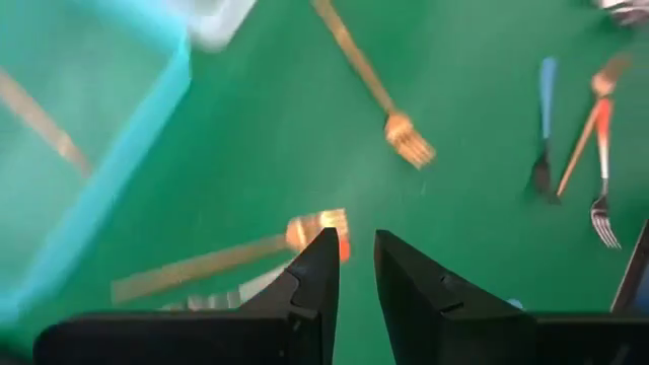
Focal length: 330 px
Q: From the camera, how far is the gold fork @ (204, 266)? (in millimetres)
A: About 300 mm.
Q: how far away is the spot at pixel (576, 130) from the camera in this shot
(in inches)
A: About 14.7 in.
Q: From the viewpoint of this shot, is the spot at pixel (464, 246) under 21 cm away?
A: No.
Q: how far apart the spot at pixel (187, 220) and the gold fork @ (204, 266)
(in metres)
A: About 0.045 m.
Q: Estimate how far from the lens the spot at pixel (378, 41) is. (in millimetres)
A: About 345 mm.
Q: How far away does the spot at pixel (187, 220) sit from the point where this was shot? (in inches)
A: About 11.8 in.
